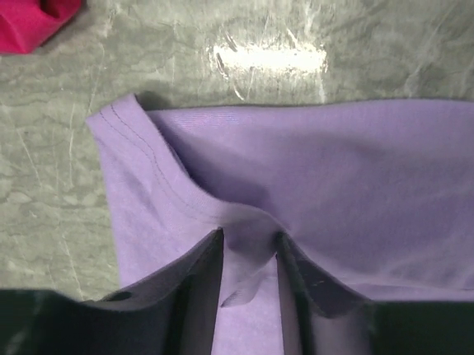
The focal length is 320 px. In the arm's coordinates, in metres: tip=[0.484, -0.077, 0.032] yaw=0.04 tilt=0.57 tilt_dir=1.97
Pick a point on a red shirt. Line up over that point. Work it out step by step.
Red shirt: at (29, 21)
Spot straight below the gripper: (253, 232)
Error right in the image ≈ -0.094 m
Error up in the image ≈ 0.092 m
Image right, in the arm's axes = (cos(yaw), sin(yaw)) = (cos(0.04), sin(0.04)) = (0.999, 0.040)
Image up, in the arm's axes = (-sin(yaw), cos(yaw)) = (-0.040, 0.999)
Move = error right · image right + error up · image up = -0.094 · (0.999, 0.040) + 0.092 · (-0.040, 0.999) = (-0.098, 0.088) m
Goal = tip + move = (0.484, -0.077) + (-0.098, 0.088) = (0.386, 0.011) m
Length of the move = √((-0.098)² + 0.088²) = 0.132 m
Lined up already (within 0.02 m)? 0.132 ≥ 0.02, so no
